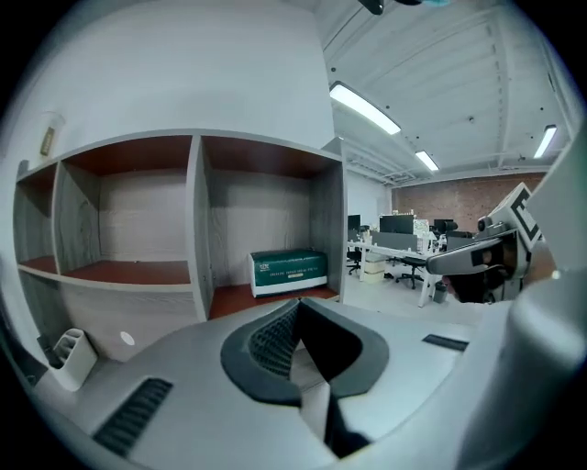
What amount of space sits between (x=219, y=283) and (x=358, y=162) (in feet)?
13.142

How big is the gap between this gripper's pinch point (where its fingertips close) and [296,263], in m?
0.162

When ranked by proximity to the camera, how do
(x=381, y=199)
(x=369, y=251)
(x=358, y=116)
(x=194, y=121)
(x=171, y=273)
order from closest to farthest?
(x=171, y=273) < (x=194, y=121) < (x=358, y=116) < (x=369, y=251) < (x=381, y=199)

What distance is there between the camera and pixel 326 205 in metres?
0.303

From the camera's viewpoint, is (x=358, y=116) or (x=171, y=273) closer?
(x=171, y=273)

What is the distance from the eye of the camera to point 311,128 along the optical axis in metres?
0.362

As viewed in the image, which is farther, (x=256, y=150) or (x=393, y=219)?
(x=393, y=219)

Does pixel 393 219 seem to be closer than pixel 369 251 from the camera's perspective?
Yes

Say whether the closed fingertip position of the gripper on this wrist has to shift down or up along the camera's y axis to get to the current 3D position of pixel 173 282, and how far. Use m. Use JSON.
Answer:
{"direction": "down", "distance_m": 0.023}

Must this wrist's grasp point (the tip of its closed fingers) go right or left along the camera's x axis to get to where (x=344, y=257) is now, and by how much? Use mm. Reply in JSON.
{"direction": "right", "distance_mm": 90}

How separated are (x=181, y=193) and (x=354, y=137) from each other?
3058mm

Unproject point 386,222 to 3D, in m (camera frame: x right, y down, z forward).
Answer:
(1.531, -0.151, 2.063)

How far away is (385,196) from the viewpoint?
168.18 inches

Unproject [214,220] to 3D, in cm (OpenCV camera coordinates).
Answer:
(-17.4, -2.3, 27.2)

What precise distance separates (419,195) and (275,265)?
527.5cm

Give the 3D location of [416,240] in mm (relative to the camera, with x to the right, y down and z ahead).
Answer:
(1701, 130, 1560)

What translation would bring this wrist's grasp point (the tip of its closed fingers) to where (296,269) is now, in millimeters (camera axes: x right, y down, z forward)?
(-4, 23, 163)

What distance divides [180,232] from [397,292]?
275.6 centimetres

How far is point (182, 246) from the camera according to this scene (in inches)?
9.87

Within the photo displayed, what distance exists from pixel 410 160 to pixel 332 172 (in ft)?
13.365

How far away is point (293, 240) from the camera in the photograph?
357mm

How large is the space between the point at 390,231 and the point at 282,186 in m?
2.297

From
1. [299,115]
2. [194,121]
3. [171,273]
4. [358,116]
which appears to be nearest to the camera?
[171,273]

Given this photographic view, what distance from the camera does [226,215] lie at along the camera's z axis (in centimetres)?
28.3

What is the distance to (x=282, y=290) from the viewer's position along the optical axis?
0.862 ft

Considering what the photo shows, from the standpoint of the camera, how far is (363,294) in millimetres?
1984

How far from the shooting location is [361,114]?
1248mm
